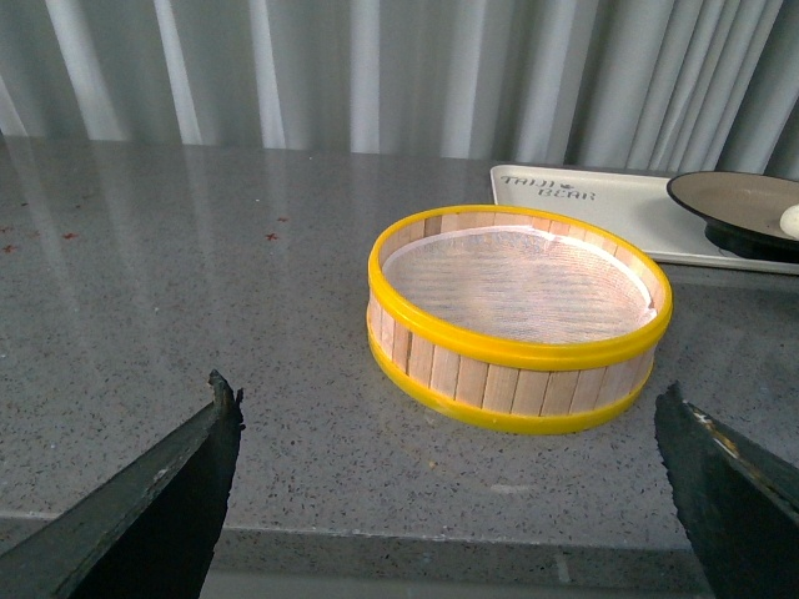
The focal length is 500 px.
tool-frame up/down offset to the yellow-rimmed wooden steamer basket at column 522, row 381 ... down 10.9 cm
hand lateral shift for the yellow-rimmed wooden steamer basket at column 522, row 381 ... right 6.2 cm
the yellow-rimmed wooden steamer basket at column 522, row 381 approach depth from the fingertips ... 14.7 cm
